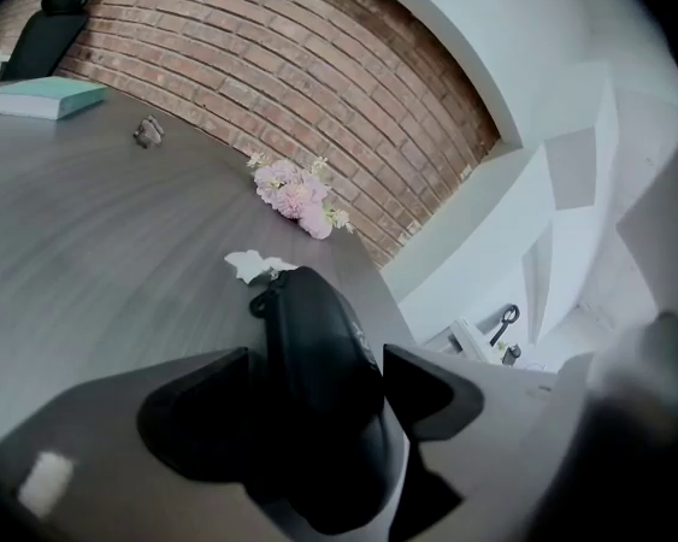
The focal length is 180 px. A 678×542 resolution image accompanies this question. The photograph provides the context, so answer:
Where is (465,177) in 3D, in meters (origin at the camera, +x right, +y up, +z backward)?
(0.502, 0.356, -0.591)

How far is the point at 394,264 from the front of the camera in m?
0.740

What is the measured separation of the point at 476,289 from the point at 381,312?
674 millimetres

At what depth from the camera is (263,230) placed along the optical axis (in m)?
0.226

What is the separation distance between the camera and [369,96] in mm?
391

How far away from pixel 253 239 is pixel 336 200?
430 mm

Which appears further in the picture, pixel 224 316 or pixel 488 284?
pixel 488 284

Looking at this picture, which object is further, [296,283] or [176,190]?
[176,190]

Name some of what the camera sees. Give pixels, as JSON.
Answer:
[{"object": "black glasses case", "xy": [310, 316]}]

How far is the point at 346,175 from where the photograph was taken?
1.723 feet

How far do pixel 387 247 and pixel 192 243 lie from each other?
0.685m

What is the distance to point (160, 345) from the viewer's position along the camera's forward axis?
2.76 inches

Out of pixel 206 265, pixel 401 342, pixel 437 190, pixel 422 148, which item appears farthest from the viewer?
pixel 437 190

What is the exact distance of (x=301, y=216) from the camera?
28.1cm

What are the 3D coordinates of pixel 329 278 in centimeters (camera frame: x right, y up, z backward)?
(-1.4, -1.1, -25.6)

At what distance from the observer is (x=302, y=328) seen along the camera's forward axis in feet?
0.360

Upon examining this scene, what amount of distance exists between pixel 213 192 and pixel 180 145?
0.583 feet

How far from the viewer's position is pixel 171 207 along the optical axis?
0.134 meters
